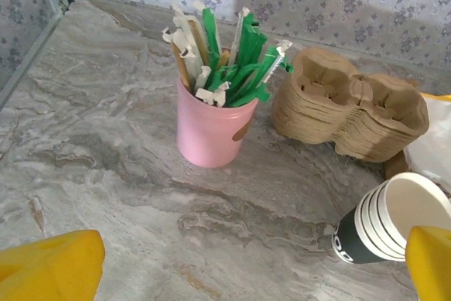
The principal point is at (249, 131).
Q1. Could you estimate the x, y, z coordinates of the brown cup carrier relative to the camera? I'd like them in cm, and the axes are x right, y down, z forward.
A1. (17.0, -2.2, 41.5)

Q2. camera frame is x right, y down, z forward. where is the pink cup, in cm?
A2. (-4.8, 0.2, 39.1)

